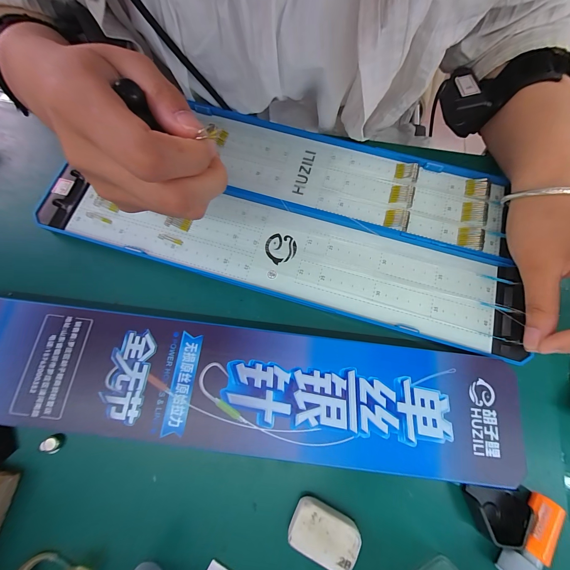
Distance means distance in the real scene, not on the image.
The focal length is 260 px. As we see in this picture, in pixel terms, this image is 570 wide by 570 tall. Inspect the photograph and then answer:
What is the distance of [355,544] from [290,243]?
0.752ft

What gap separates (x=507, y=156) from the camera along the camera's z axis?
24.0 cm

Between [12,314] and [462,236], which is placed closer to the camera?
[12,314]

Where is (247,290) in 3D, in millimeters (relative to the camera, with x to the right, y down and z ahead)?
(-33, 5, 231)

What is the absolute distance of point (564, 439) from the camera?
20.8 centimetres

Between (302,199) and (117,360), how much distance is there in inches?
8.19

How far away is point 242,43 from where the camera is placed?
0.668 ft

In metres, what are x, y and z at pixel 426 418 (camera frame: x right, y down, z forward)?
(0.103, 0.097, 0.188)

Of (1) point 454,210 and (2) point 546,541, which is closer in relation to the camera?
(2) point 546,541

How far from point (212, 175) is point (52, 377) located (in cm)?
18.9

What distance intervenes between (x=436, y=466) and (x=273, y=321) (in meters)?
0.15

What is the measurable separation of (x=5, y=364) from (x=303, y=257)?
24.1 cm

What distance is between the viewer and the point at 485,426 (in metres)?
0.19

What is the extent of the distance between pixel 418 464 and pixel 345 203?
219 millimetres

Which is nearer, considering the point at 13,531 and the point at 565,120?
the point at 13,531

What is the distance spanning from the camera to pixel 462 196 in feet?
0.84

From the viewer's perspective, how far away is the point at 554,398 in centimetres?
21.7

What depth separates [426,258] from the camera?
0.785 feet

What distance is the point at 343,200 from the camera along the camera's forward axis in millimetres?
255

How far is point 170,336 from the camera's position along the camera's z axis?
0.20 meters

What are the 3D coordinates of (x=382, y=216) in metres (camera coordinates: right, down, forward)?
(0.095, -0.067, 0.252)
